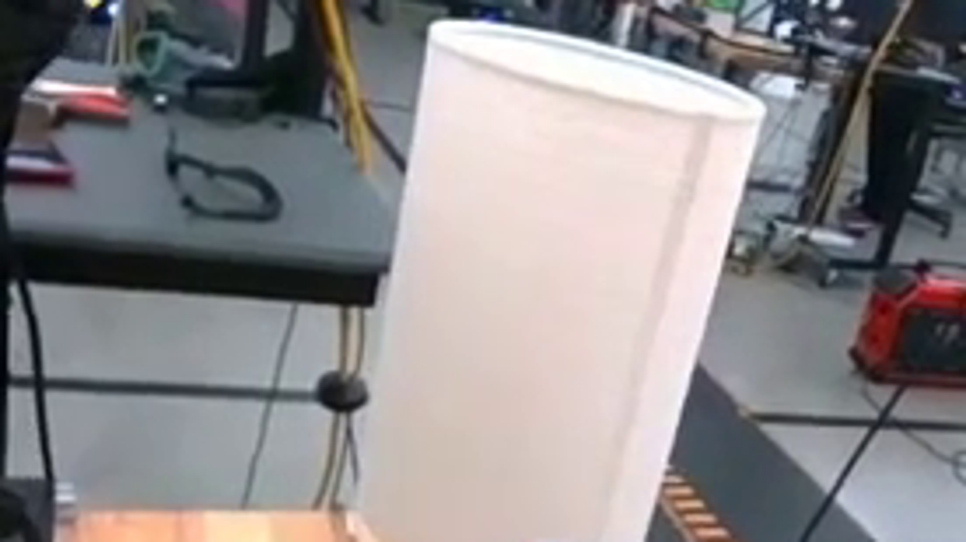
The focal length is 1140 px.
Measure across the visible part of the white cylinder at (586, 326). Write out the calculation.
Actual size: about 14.5 cm
Edge pixels: (390, 278), (696, 354)
Size in pixels = sqrt((696 - 390)^2 + (354 - 278)^2) = 315 px
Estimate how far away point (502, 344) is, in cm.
50.4
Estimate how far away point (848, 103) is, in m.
4.71
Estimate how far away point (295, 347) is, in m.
3.10
